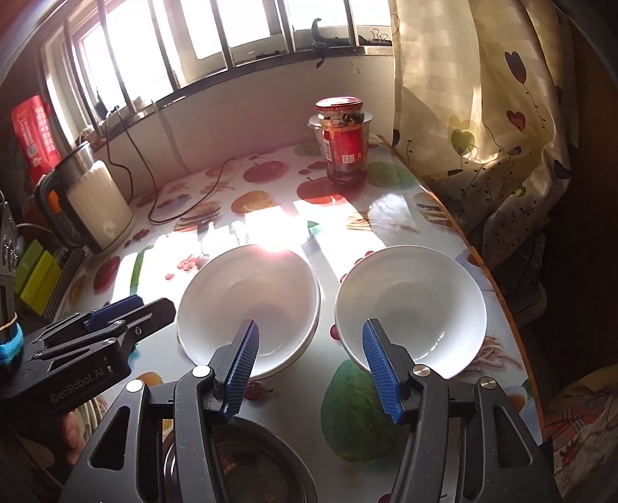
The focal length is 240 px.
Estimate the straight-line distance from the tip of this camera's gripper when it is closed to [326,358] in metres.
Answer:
0.083

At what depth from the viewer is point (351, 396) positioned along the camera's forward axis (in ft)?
0.559

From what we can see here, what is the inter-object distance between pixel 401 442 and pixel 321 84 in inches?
24.13

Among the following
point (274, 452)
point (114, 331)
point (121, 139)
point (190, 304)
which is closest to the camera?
point (114, 331)

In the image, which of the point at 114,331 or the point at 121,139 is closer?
the point at 114,331

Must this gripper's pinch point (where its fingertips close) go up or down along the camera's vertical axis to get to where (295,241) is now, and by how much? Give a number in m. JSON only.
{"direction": "up", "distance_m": 0.064}

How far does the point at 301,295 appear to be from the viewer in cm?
17.2

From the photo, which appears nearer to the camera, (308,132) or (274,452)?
(274,452)

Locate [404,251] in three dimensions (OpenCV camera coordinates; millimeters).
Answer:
(78, -9, 181)

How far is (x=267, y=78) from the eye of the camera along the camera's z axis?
0.403 meters

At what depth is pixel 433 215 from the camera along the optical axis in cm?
28.4

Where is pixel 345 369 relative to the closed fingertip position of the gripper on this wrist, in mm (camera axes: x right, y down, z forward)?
(30, 54, 58)

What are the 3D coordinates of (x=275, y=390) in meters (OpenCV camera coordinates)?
(-0.029, 0.111, 0.184)

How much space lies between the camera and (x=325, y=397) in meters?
0.174

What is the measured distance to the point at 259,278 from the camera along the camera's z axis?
0.632 feet

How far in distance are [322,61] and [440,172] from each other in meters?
0.352

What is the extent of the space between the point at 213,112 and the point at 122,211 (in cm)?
30.6

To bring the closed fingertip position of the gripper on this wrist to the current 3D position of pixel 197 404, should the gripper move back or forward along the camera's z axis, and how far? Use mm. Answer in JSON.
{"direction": "back", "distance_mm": 71}

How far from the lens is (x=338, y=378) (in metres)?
0.182

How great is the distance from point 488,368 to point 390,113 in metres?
0.562

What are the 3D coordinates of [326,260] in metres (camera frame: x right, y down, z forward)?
(0.020, -0.003, 0.269)

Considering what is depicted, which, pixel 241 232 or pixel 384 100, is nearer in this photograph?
pixel 241 232

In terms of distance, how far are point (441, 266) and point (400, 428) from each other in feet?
0.440

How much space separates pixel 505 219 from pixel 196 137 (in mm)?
708

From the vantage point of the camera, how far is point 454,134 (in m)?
0.327

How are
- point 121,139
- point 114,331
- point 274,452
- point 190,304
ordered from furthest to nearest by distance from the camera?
1. point 121,139
2. point 190,304
3. point 274,452
4. point 114,331

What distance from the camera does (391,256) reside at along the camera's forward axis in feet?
0.601
